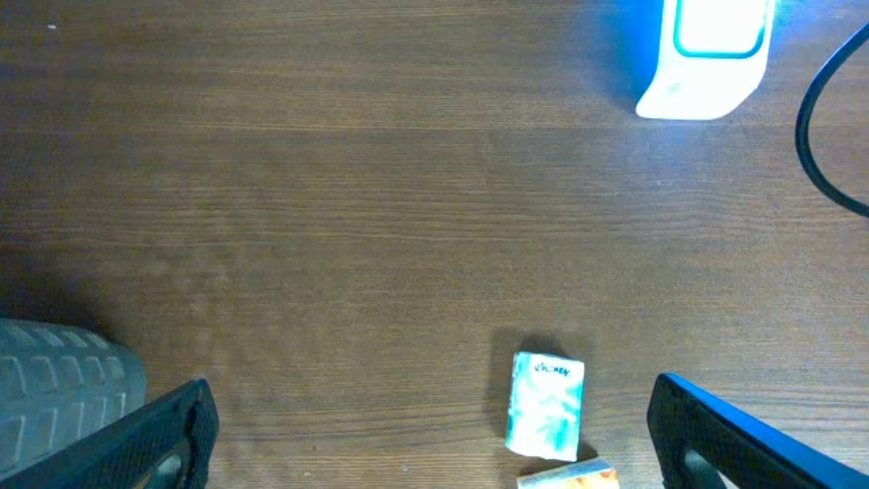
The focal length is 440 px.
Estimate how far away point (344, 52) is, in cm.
42.3
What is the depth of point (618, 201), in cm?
40.2
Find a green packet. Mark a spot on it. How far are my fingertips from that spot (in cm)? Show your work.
Where the fingertips would meet: pixel (432, 401), depth ≈ 9.5 cm
Green packet: pixel (545, 409), depth ≈ 34.0 cm
Forward = object depth - fingertip depth = 34.0 - 9.5 = 24.5 cm
Right of the fingertips ≈ 8.5 cm
Down from the fingertips ≈ 9.3 cm
Distance = √(forward² + right² + down²) = √(24.5² + 8.5² + 9.3²) = 27.5 cm
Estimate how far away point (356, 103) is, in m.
0.41
